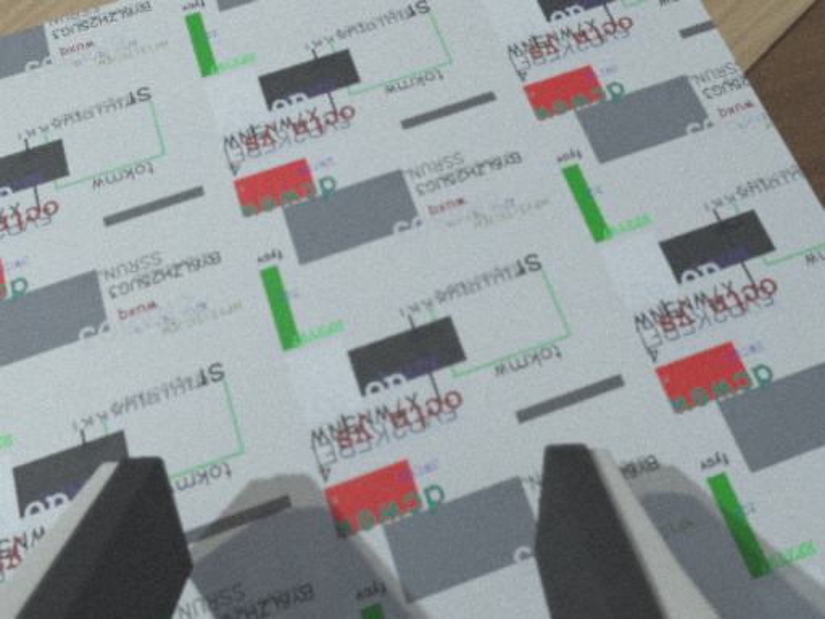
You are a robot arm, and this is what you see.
> Quick check: fingertips to the sheet of paper at 410,295, along the approach axis, how far (centimetres)? Leave out the unit.
3.6
> Where do I need to move, side to side and up and down, to be pointing at the point at 701,258 (centimetres)? Leave out the unit. Positive means right and up.
7.2, 3.1
> In a straight line, how far is the point at 41,92 from the fingertips (centimetres)? Leave out the unit.
12.4
